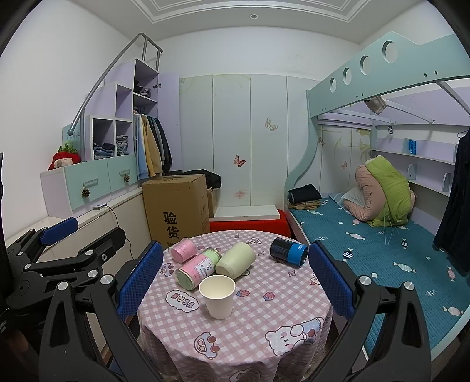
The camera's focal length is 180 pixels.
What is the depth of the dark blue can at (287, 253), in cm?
54.0
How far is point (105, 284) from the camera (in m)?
0.062
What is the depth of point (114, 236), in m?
0.129
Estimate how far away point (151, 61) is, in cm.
161.4
